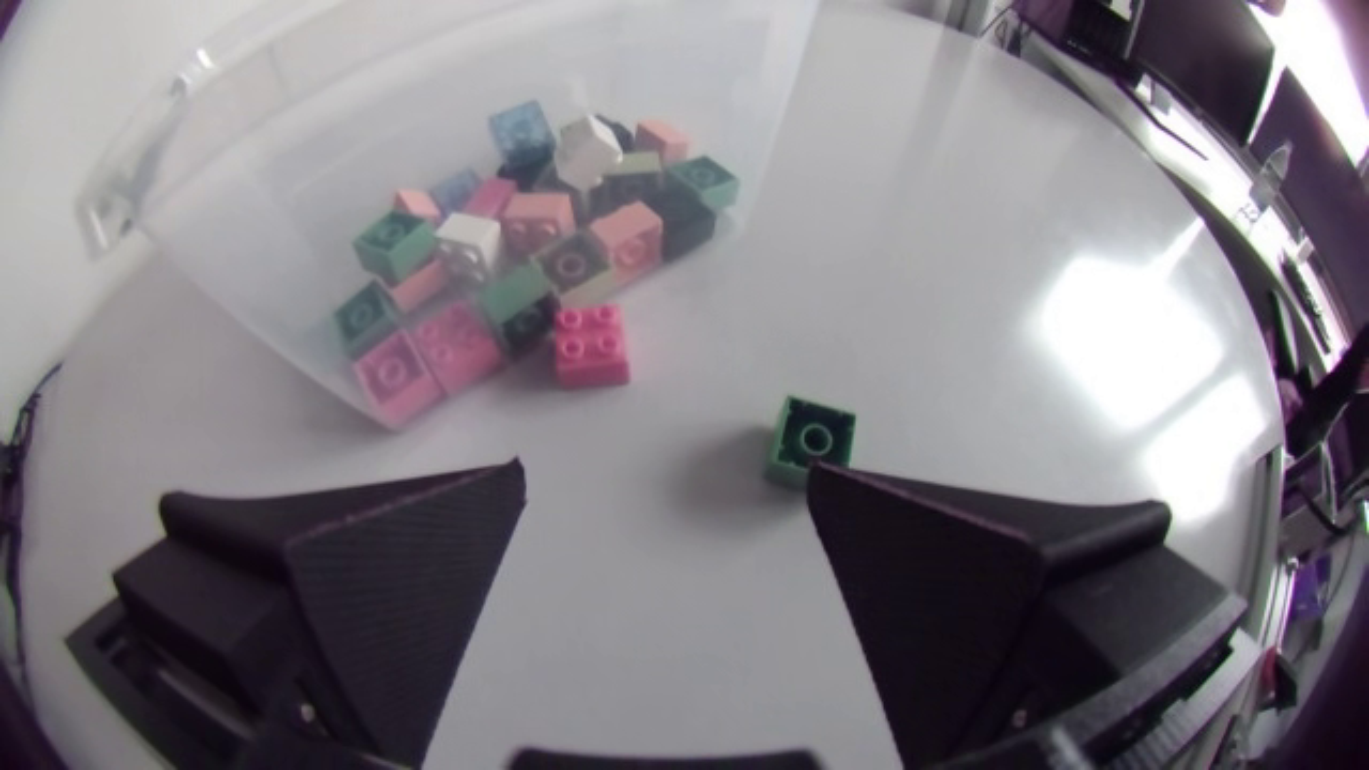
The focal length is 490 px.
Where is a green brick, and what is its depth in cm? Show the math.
Location: (816, 428)
Opposite edges: (800, 488), (822, 407)
Apparent size = √((822 − 800)² + (488 − 407)²) = 84 px
True size ≈ 3.4 cm
Distance from the camera = focal length × true size ÷ apparent size = 490 × 3.4 ÷ 84 = 19.8 cm
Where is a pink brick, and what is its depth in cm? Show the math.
Location: (591, 343)
Opposite edges: (586, 308), (595, 386)
Apparent size = √((595 − 586)² + (386 − 308)²) = 79 px
True size ≈ 3.6 cm
Distance from the camera = focal length × true size ÷ apparent size = 490 × 3.6 ÷ 79 = 22.3 cm
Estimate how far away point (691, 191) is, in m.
0.217
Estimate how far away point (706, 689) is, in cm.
15.0
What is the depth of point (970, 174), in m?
0.331
